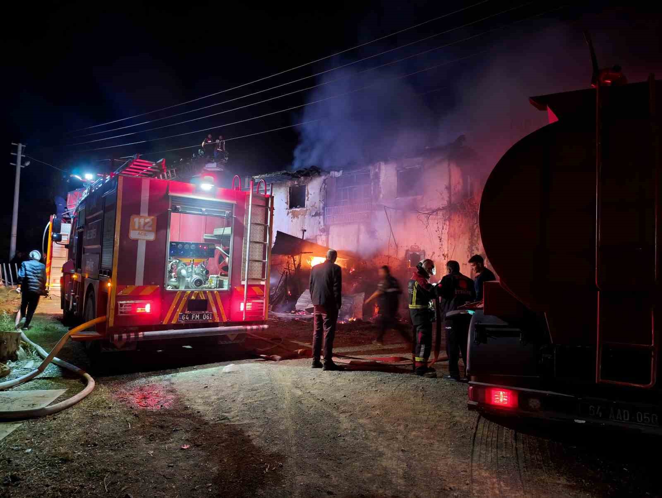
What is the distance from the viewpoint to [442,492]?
283 centimetres

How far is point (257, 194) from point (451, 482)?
5.61m

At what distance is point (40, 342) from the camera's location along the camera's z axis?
25.9 feet

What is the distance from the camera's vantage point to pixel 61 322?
1077 centimetres

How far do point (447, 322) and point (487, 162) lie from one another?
1505 cm

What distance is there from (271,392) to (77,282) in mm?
6043

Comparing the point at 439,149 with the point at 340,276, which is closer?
the point at 340,276

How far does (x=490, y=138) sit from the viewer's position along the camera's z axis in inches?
738

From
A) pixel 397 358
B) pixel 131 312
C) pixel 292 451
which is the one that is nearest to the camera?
pixel 292 451

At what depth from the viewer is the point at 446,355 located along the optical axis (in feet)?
26.7

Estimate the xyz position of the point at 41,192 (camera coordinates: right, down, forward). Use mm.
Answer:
(-30258, -5870, 41281)

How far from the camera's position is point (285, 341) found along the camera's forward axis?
9336mm

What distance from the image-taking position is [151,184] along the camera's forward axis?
634 centimetres

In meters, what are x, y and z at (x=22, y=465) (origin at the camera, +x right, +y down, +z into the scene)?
(-2.40, 1.68, 3.06)

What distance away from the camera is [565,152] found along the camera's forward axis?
2955 millimetres

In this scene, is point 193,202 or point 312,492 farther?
point 193,202

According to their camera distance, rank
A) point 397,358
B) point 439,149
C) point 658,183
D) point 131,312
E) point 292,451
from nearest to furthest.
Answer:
point 658,183, point 292,451, point 131,312, point 397,358, point 439,149

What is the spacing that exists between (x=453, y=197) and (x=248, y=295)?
48.9 ft

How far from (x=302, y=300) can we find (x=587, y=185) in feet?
48.4

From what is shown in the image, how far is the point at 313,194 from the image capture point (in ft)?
84.6

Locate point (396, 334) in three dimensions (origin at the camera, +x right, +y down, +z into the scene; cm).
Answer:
(195, 257, 1180)

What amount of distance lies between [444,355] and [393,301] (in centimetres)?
194

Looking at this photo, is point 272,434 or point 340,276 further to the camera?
point 340,276
